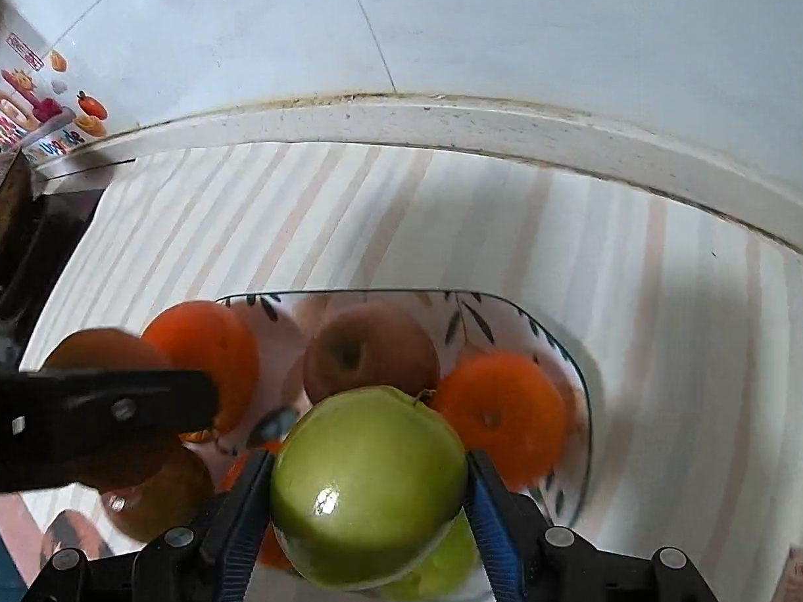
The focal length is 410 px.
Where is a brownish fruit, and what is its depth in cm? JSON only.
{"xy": [371, 344], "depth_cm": 16.8}
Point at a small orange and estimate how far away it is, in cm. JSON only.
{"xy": [503, 407], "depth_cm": 15.1}
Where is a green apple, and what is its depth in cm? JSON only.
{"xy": [368, 478], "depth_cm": 9.0}
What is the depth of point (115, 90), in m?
0.342
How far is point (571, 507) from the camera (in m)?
0.154
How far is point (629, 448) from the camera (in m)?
0.176
